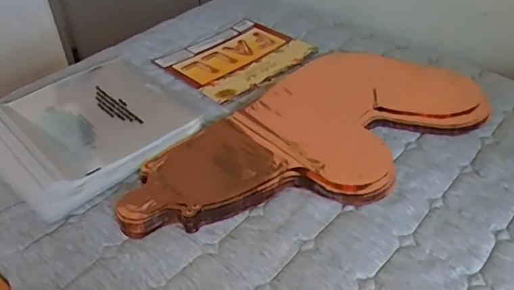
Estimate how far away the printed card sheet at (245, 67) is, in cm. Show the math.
Opposite edges: (153, 61), (317, 48)
Physical size ≈ 25.1 cm
Apparent size = sqrt((317 - 153)^2 + (61 - 48)^2) = 165 px
Focal length ≈ 480 px
Depth = focal length * physical size / apparent size = 480 * 25.1 / 165 = 73.0 cm
